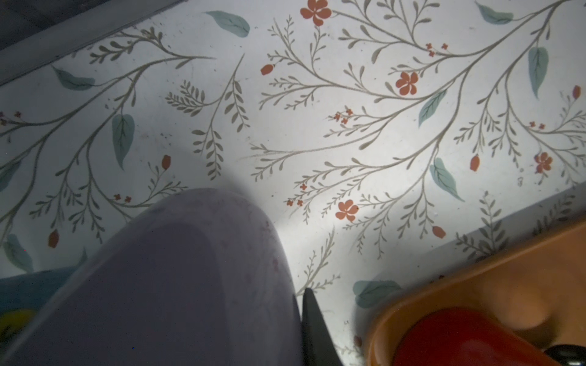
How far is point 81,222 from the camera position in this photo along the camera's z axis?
0.135 metres

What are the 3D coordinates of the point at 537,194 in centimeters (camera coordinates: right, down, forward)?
(16.7, 0.7, 14.1)

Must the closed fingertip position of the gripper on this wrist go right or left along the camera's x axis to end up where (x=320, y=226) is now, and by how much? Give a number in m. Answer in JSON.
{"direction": "right", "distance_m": 0.019}

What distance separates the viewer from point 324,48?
13.8 centimetres

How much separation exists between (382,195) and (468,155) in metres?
0.064

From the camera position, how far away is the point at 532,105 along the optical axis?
140 millimetres

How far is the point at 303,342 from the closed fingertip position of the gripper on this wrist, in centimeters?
2.5

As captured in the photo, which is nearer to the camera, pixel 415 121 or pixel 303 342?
pixel 303 342

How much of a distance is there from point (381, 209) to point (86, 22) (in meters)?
0.245

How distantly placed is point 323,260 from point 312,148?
0.070 m

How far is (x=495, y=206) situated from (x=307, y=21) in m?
0.173

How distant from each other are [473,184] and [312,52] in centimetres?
13.8

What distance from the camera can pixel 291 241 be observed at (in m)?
0.137

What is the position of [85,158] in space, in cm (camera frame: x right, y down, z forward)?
(-13.6, -1.5, 13.5)

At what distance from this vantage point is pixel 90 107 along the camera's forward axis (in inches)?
5.30

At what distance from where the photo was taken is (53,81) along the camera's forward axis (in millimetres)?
134

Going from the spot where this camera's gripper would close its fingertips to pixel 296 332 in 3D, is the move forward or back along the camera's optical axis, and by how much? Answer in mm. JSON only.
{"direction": "back", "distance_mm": 25}

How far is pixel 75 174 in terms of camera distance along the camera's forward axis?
13.4cm

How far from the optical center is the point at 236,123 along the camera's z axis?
137 millimetres

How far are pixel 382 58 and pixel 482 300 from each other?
165 mm

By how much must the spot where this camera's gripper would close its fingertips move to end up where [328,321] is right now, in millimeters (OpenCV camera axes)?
(25, 36, 44)

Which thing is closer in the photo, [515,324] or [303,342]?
[303,342]

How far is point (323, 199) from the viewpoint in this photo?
138mm

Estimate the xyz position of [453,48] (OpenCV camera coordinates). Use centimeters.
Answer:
(10.8, -8.5, 13.9)
